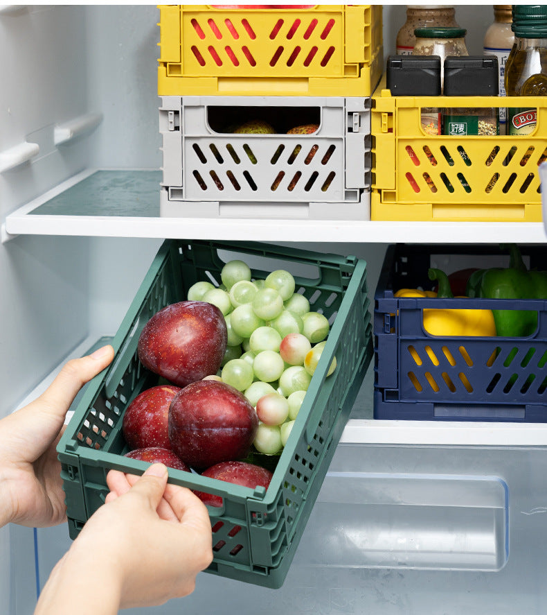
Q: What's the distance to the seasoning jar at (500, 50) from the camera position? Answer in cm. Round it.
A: 103 cm
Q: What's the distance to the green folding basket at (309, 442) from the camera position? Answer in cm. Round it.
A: 89 cm
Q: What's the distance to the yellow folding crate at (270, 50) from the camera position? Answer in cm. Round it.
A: 96 cm
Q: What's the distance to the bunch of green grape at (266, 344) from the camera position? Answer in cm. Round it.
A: 97 cm
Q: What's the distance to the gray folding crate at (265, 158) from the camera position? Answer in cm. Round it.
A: 98 cm
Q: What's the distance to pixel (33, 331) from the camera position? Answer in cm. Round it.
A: 110 cm
